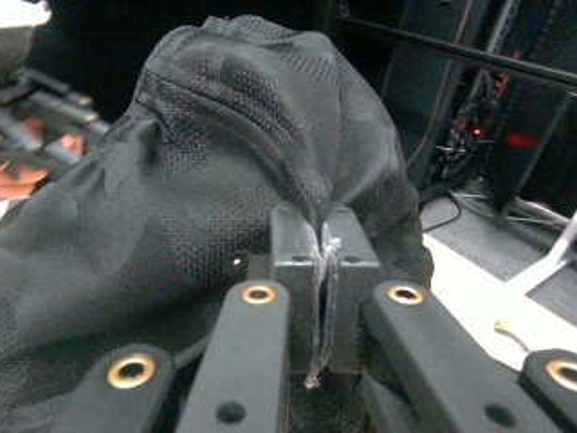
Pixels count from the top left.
Prompt: What's the additional depth of the spot at <348, 36> compared with the spot at <114, 289>, in m? Number only.
Response: 1.414

Prompt: Distance of the spot at <348, 36> relative to the spot at <130, 336>, in m? Number only.
Response: 1.605

Prompt: What's the front-to-back distance from the spot at <163, 329> to the spot at <334, 121>, relative to the camera, in m? Number only.
Response: 0.025

